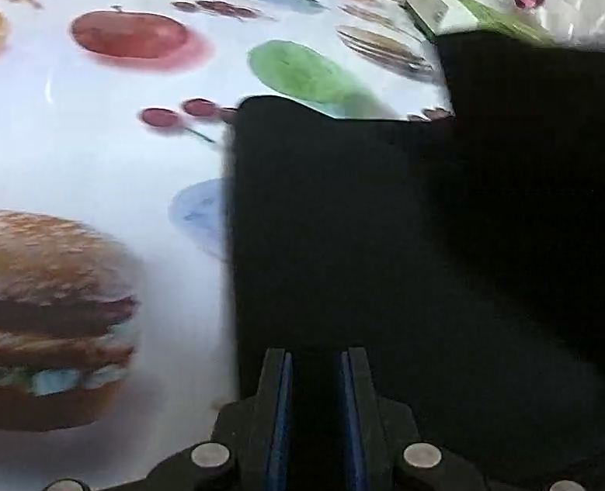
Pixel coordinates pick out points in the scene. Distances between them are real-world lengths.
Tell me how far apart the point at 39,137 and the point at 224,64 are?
133mm

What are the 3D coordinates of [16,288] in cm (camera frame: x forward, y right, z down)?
(13.7, -9.4, 1.4)

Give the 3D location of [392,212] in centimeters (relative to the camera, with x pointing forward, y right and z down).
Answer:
(19.1, 3.6, -1.3)

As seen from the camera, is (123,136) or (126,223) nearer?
(126,223)

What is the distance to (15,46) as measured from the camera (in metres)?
0.230

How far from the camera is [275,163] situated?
20.3 centimetres

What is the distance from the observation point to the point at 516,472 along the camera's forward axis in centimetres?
12.6

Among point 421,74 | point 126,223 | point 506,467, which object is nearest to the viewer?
point 506,467

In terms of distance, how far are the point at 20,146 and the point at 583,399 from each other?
0.800ft

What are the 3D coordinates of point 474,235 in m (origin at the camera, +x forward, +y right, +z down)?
(0.186, 0.070, -0.004)

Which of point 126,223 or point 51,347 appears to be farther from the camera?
point 126,223

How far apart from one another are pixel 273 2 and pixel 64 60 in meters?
0.235

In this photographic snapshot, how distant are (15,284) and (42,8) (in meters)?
0.242

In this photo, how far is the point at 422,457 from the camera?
0.241ft

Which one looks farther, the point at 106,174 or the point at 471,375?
the point at 106,174

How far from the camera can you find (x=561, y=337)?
0.155 metres

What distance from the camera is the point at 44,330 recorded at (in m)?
0.132

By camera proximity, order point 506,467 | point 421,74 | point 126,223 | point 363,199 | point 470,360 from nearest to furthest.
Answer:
point 506,467, point 470,360, point 126,223, point 363,199, point 421,74

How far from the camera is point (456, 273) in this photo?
0.563 ft

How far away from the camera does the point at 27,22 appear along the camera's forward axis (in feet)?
0.829

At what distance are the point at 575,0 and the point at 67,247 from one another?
793 millimetres

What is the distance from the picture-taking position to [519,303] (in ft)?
0.540

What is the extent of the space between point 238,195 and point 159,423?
0.328 ft
